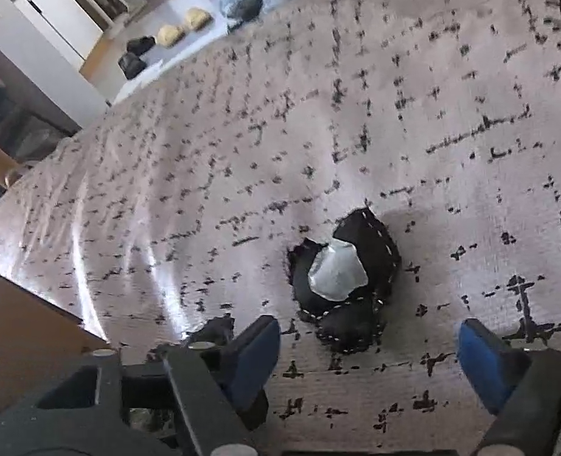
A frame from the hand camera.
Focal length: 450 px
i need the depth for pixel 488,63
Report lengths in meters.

Roughly 0.205 m from the viewpoint.

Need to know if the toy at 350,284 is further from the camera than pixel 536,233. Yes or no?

yes

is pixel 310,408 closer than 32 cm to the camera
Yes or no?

yes

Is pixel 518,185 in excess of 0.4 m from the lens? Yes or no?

no

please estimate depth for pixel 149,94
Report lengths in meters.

Roughly 0.464 m.

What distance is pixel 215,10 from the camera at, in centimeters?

It's 189.5 cm away.

